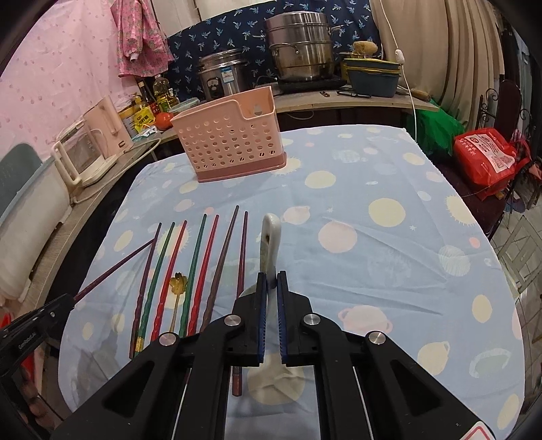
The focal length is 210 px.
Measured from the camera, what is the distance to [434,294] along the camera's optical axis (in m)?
0.159

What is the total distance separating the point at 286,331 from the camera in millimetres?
70

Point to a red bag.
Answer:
(488, 159)

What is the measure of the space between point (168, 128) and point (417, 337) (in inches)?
38.98

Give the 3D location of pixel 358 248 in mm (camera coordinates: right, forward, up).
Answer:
(97, 223, -23)

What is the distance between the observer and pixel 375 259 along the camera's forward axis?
0.208 metres

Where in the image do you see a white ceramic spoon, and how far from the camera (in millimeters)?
[270,240], 104 millimeters

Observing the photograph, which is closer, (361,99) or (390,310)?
(390,310)

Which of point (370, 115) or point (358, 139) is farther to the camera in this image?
point (370, 115)

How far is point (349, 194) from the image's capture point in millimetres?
287

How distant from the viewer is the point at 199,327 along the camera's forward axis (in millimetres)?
197

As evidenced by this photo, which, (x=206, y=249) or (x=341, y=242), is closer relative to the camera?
(x=341, y=242)

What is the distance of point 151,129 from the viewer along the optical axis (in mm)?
698

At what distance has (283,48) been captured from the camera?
0.582 m

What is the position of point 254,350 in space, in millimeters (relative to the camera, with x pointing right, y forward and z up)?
(-6, 62, -41)

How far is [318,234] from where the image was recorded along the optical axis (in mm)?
250

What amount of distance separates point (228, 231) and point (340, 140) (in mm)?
312

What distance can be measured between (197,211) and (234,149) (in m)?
0.126

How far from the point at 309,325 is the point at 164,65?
1.347m
